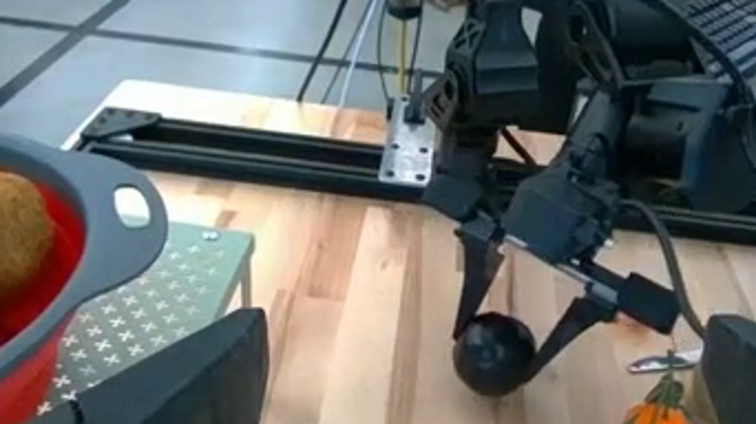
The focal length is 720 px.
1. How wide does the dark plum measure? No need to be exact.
6 centimetres
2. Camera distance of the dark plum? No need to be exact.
49 centimetres
